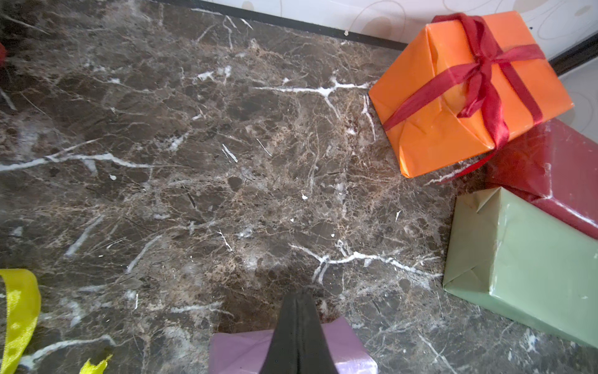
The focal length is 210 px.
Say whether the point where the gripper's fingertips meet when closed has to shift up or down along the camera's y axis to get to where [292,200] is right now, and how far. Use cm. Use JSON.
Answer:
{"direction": "up", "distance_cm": 3.5}

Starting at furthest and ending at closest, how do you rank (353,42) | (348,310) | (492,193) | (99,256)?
(353,42)
(492,193)
(348,310)
(99,256)

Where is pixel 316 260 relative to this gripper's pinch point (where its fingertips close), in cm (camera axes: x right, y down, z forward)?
(2.4, 3.2, 15.5)

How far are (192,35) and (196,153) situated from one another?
6.02 inches

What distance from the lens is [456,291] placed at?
0.269 meters

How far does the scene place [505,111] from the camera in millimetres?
217

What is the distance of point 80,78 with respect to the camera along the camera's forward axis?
229mm

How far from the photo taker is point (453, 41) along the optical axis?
0.735ft

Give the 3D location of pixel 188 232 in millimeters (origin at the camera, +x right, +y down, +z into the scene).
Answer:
(-115, 45, 223)

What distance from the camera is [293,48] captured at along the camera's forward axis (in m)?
0.307

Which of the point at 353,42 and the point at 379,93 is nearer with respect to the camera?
the point at 379,93

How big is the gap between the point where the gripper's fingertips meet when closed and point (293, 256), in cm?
15.2

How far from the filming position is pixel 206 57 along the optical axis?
270 mm

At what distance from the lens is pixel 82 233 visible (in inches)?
7.91

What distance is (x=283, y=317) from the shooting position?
78mm

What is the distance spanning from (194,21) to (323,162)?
0.800 ft

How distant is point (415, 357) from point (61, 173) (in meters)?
0.434

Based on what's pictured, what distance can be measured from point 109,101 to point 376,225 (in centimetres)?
34.6

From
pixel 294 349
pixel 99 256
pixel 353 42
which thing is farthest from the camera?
pixel 353 42

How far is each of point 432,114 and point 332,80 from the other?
145mm

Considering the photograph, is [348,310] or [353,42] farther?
[353,42]

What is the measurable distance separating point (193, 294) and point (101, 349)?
3.25 inches

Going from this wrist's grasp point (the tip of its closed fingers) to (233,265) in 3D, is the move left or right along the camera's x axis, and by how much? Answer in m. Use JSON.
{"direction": "left", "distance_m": 0.069}

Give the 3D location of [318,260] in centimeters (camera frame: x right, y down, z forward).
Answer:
(2.7, 8.2, 25.2)

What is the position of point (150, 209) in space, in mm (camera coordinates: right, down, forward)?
(-153, 23, 219)

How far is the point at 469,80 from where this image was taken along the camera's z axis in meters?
0.213

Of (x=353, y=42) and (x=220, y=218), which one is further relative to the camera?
(x=353, y=42)
